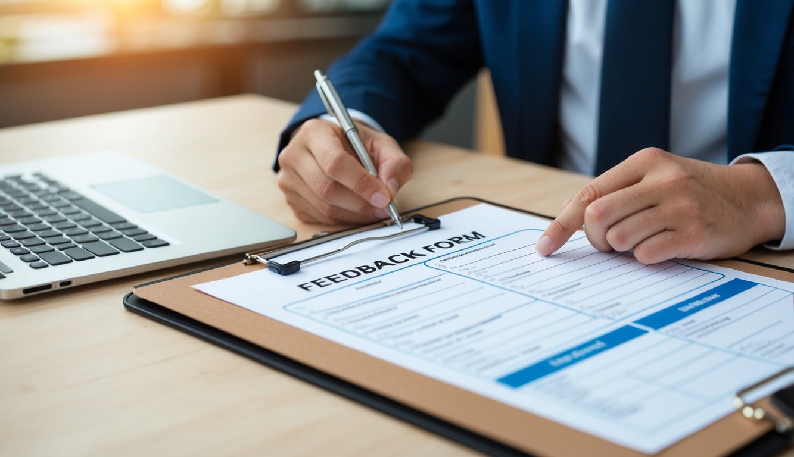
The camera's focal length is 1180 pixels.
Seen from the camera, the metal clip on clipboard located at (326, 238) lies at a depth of 673mm.
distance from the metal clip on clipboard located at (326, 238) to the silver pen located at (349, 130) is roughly 91mm
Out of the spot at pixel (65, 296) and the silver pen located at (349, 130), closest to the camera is the spot at pixel (65, 296).
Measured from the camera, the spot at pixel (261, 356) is 546mm away.
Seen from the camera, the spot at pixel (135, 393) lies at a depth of 530mm.
